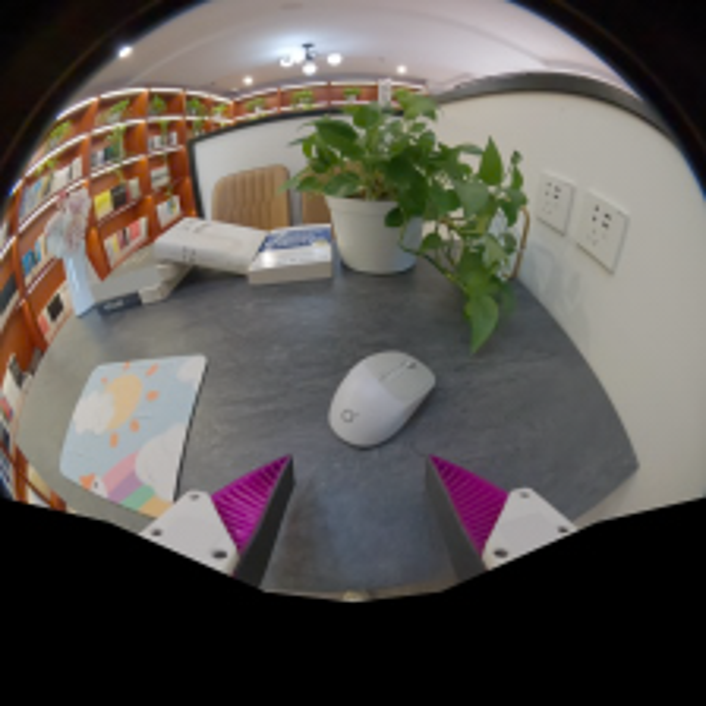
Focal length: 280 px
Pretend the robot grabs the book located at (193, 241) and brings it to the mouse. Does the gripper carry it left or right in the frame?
right

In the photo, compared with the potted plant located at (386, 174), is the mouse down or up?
down

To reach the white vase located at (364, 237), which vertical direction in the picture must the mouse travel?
up

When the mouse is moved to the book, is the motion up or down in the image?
up

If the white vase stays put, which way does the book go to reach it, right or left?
right

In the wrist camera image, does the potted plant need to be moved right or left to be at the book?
left

